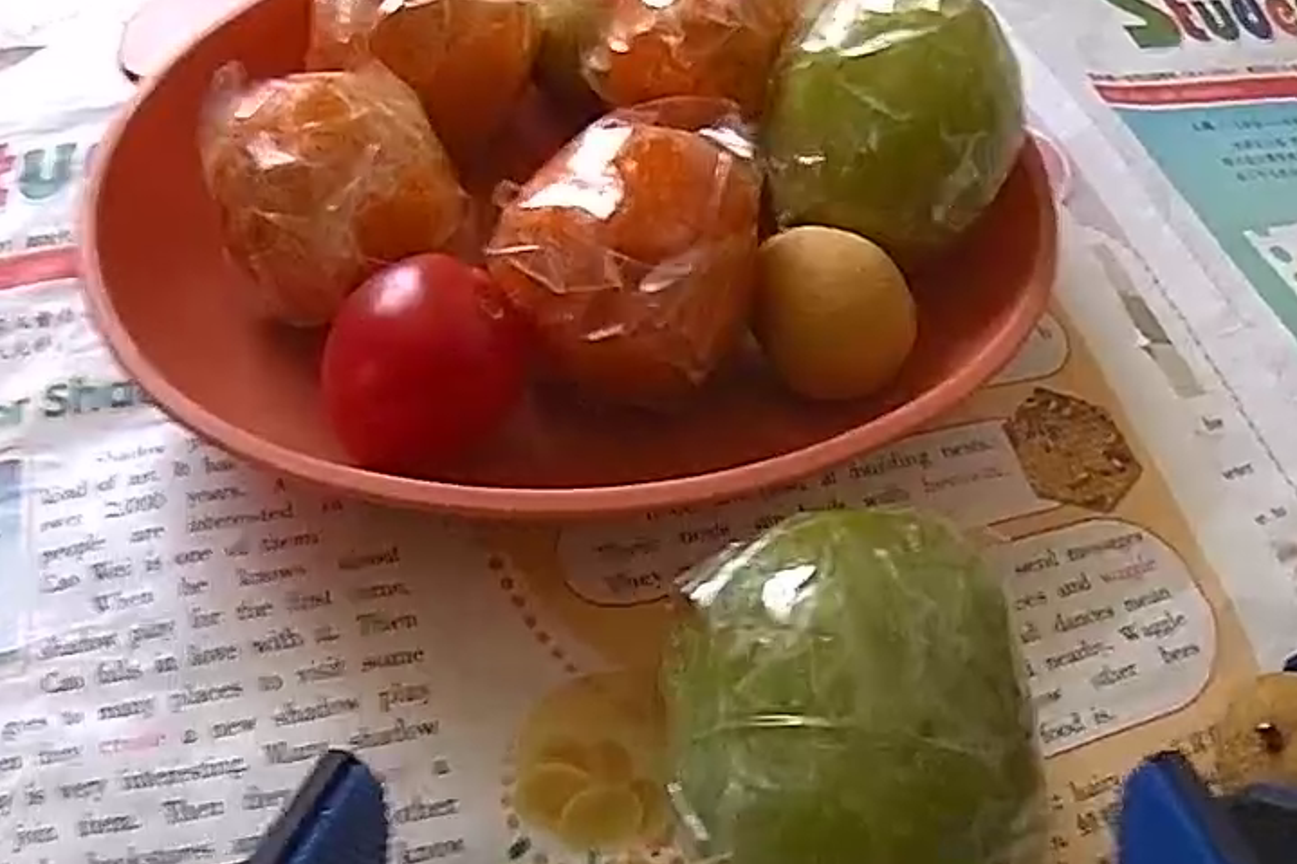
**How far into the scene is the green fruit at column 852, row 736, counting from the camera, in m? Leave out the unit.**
0.110

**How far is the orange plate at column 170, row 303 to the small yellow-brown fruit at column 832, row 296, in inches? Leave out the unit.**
3.9

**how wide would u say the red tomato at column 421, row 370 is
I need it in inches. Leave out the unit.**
1.1

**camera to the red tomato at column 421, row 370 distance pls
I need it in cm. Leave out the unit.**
13.7

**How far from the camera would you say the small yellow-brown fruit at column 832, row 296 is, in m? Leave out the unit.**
0.160

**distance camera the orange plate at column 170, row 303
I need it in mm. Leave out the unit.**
147

